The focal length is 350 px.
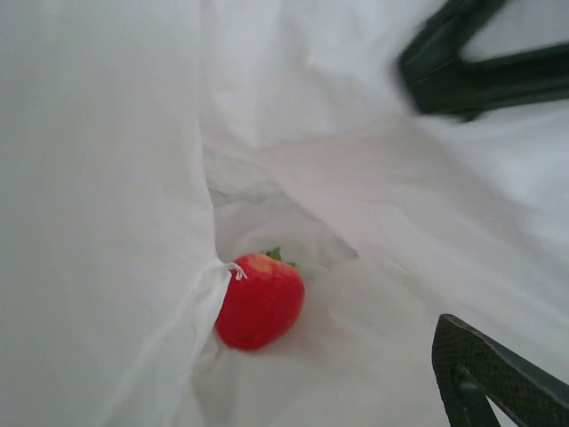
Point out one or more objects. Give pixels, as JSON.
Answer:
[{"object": "plastic bag", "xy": [98, 178]}]

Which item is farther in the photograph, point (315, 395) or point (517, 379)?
point (315, 395)

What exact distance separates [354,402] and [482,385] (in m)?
0.19

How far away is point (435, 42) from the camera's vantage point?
0.08 m

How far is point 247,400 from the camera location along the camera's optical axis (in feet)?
0.73

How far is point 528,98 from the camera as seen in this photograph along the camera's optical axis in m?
0.07

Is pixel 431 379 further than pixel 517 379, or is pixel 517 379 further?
pixel 431 379

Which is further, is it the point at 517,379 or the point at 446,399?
the point at 446,399

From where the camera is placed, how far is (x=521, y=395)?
0.06m

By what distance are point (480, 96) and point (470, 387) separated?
6.6 cm

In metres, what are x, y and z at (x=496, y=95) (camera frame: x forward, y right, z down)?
(0.074, 0.046, -0.026)

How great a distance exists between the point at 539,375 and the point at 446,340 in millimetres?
26

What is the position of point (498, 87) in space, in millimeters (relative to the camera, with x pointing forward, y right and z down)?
(74, 46, -27)

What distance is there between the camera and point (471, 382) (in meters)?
0.08

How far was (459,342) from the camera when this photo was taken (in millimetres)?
81

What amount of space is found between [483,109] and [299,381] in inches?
8.39

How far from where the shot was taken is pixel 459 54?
0.08 m

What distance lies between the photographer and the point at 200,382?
0.23 meters
